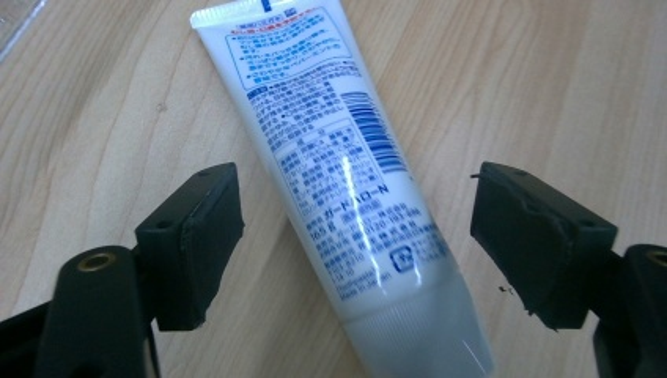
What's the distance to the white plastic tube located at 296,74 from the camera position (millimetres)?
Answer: about 122 mm
